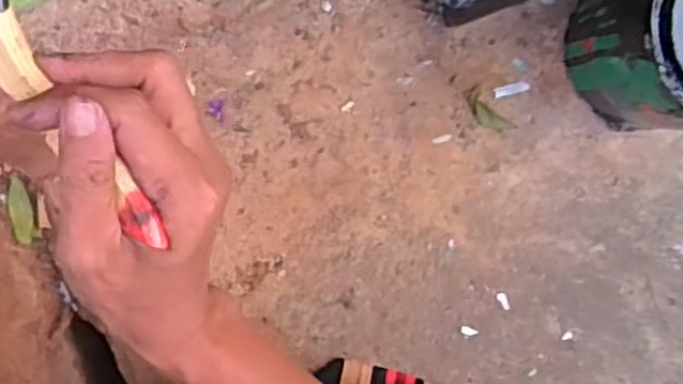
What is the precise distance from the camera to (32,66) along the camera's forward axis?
27.7 cm

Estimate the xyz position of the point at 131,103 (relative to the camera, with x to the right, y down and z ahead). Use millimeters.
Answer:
(-75, -32, 265)

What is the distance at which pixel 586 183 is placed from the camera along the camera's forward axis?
1.591 feet

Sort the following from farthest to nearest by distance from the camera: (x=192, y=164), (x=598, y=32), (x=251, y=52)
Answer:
(x=251, y=52) > (x=598, y=32) > (x=192, y=164)

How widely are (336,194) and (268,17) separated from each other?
4.76 inches

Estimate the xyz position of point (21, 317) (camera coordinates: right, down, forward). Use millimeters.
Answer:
(-213, 83, 497)

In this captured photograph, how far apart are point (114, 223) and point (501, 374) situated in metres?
0.31

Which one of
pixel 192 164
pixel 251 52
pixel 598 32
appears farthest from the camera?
pixel 251 52

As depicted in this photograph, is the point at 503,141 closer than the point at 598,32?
No

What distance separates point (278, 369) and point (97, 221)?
118 millimetres

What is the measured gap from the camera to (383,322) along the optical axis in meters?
0.49

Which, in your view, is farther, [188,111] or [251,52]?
[251,52]

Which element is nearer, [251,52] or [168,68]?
[168,68]

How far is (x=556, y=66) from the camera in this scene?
0.48 metres

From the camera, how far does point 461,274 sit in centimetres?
49.1

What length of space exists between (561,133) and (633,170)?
0.05m

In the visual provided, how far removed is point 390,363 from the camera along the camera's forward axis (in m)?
0.50

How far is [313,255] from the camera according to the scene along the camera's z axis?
1.607 feet

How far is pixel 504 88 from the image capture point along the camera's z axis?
18.88 inches

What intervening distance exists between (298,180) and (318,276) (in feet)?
0.21

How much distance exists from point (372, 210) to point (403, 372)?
10.8 centimetres

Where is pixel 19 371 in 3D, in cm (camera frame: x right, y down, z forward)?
(-21.5, 12.0, 50.1)

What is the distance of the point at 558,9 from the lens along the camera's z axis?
475mm
